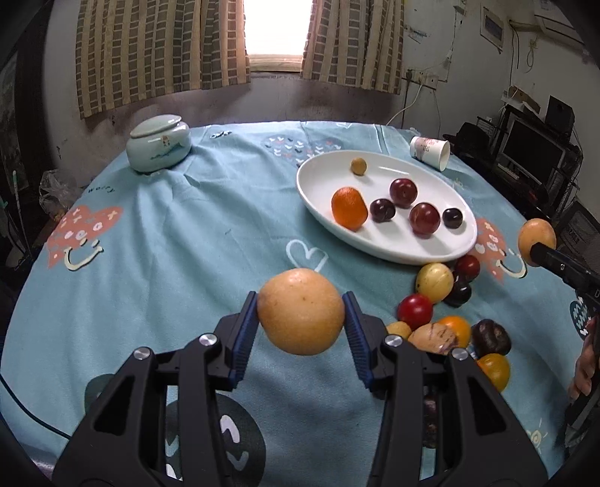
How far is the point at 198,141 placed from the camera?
447 mm

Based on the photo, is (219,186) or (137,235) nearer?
(137,235)

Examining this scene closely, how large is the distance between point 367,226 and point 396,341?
19.9 cm

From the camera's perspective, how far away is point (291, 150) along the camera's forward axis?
16.55 inches

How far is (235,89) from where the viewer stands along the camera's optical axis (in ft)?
2.740

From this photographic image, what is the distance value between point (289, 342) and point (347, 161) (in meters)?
0.330

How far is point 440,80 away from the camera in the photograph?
0.880m

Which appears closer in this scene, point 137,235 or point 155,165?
point 137,235

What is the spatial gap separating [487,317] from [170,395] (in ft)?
0.963

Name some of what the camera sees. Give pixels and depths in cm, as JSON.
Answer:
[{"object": "lidded celadon jar", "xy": [157, 144], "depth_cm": 32.1}, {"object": "teal cloth", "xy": [168, 232], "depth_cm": 23.5}, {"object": "small yellowish fruit", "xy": [359, 165], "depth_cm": 35.0}, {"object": "round tan fruit", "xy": [300, 311], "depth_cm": 9.7}, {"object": "paper cup", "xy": [429, 151], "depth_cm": 41.8}]

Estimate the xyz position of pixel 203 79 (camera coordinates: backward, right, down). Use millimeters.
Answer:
(-699, -380, -627)

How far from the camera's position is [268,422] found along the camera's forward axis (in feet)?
0.382

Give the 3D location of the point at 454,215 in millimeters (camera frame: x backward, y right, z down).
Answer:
(-262, 211, -30)

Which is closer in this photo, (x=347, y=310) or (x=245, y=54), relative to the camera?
(x=347, y=310)

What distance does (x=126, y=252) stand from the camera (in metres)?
0.207

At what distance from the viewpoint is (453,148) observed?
1.026 metres

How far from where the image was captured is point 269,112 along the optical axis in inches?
37.06

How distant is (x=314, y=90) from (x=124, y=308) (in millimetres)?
1069
